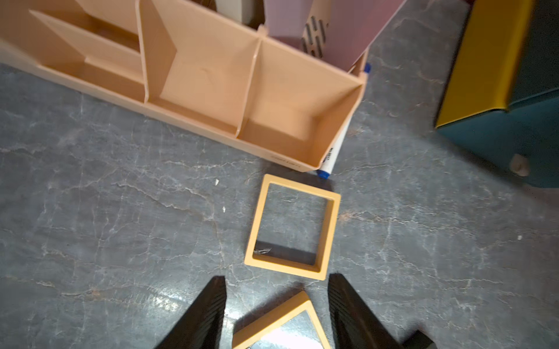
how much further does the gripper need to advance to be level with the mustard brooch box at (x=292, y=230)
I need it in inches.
4.5
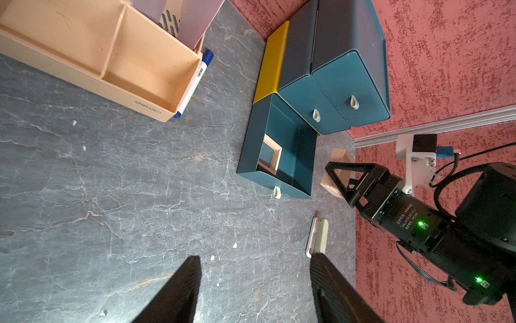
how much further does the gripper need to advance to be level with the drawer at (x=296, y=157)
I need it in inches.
15.5
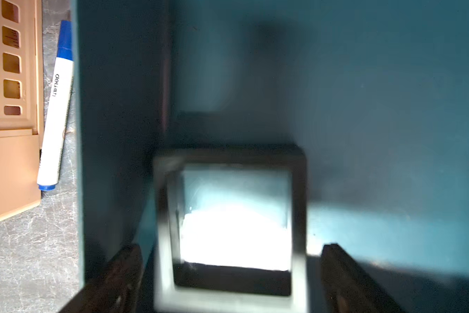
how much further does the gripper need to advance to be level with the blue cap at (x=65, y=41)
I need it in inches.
6.1
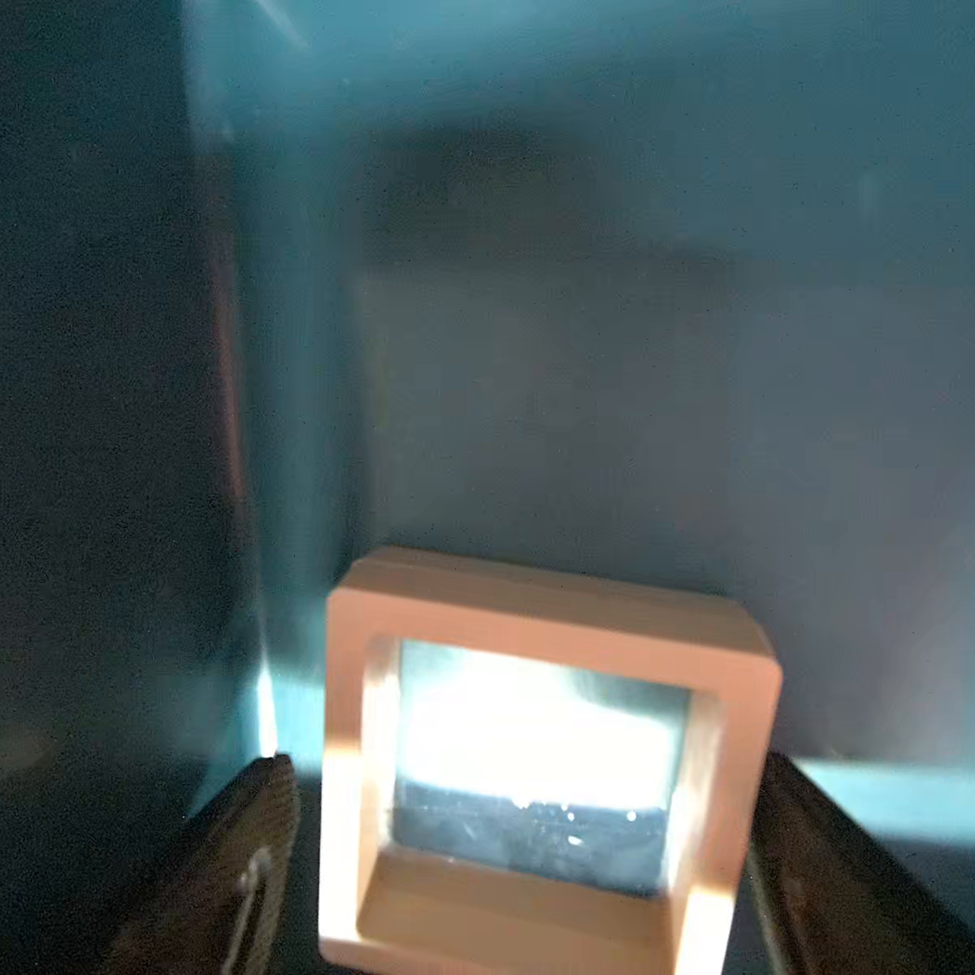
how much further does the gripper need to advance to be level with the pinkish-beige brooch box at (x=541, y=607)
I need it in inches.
0.3
